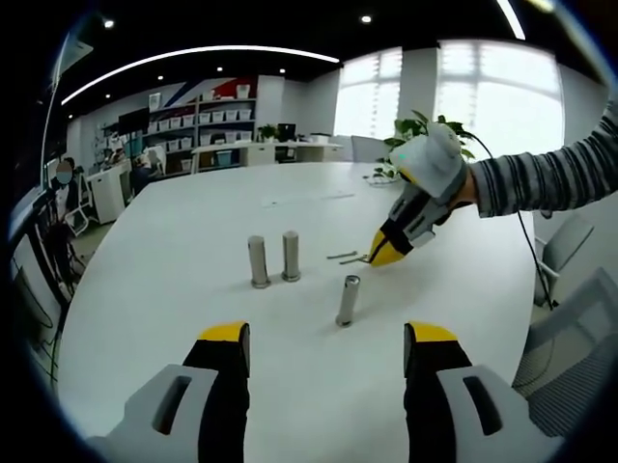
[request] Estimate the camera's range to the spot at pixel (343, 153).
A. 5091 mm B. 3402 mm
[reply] B.
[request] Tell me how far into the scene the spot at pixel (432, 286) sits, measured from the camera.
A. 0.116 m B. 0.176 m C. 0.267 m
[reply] C.
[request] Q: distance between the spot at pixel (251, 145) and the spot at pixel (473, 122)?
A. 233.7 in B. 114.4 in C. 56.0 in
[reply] B.
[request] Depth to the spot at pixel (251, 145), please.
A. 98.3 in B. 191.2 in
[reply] A.
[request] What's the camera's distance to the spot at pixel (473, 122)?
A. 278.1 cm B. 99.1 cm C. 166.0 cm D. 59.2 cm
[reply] C.
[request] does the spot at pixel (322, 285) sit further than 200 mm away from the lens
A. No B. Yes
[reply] B.
